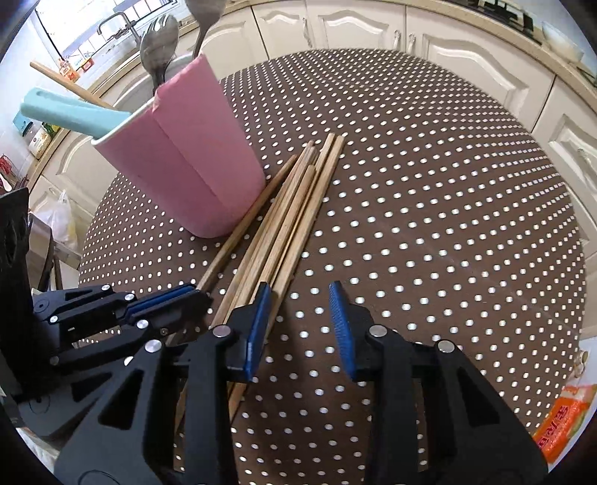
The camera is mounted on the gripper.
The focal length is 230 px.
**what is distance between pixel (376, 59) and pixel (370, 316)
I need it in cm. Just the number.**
32.8

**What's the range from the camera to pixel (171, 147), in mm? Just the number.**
89

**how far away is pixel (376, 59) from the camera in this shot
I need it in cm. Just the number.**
24.4

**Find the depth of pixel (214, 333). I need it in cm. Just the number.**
7.6

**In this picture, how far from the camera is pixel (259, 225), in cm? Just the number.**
15.4

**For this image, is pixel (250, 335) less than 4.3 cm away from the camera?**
No.

